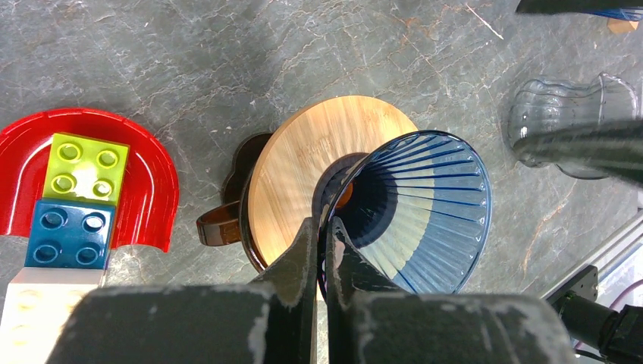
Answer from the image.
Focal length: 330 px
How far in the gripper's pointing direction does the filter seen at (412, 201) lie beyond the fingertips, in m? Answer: ~0.033 meters
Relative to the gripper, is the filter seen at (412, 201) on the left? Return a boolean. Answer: False
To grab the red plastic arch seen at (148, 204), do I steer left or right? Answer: Left
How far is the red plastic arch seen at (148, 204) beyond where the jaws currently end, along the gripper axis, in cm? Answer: ~3.8 centimeters
